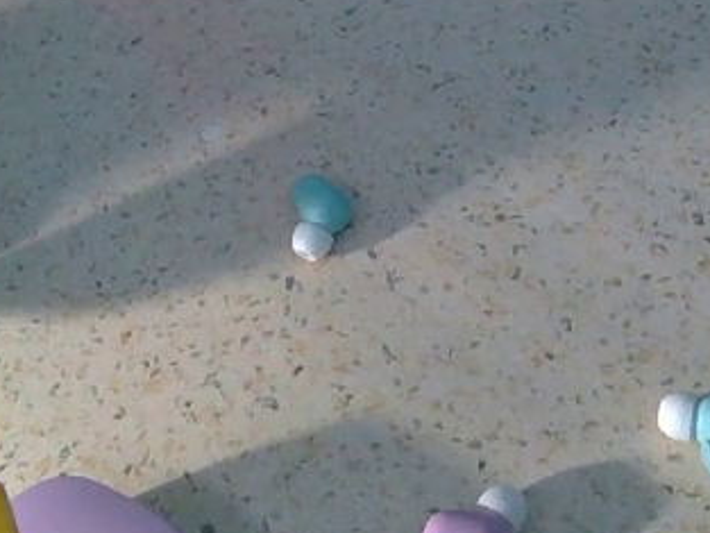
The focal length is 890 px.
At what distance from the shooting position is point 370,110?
0.305m

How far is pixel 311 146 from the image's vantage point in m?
0.302

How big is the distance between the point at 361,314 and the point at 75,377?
0.087 meters

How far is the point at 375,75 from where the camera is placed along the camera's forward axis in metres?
0.313

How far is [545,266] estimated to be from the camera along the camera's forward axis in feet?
0.845

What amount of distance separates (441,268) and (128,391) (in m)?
0.098

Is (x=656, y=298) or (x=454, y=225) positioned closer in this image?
(x=656, y=298)

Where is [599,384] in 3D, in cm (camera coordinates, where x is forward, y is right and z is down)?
(23.6, 6.6, 3.2)

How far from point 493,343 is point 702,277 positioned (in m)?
0.062

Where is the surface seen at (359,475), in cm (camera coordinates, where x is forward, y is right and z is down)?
(23.9, 0.2, 5.4)

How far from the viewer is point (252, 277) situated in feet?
0.917

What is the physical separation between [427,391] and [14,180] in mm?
173

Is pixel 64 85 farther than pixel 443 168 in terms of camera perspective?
Yes

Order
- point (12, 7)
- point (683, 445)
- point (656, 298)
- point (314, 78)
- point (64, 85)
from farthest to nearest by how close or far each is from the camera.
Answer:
point (12, 7)
point (64, 85)
point (314, 78)
point (656, 298)
point (683, 445)

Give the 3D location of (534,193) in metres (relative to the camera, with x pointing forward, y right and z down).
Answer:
(0.272, 0.056, -0.023)

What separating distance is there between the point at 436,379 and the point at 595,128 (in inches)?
3.88

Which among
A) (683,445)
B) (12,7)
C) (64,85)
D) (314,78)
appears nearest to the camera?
(683,445)

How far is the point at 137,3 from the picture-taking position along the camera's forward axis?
1.192 ft

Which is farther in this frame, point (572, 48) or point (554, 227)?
point (572, 48)

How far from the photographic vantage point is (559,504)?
223 mm

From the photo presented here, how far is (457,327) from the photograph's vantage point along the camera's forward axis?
10.01 inches

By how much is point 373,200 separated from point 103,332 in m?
0.092

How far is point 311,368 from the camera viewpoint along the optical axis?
0.849 feet
